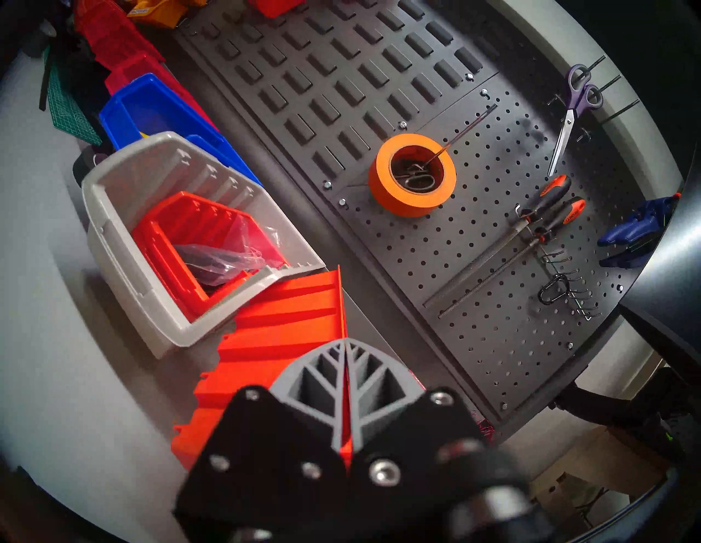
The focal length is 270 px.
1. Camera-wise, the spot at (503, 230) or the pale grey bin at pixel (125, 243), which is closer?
the pale grey bin at pixel (125, 243)
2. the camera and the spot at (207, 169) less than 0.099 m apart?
no
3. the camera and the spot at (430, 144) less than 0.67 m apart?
yes
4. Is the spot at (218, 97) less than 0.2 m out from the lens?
no
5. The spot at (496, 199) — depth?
approximately 0.399 m
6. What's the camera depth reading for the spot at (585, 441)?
approximately 0.476 m
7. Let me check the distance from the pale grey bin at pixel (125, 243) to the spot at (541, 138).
approximately 0.568 m
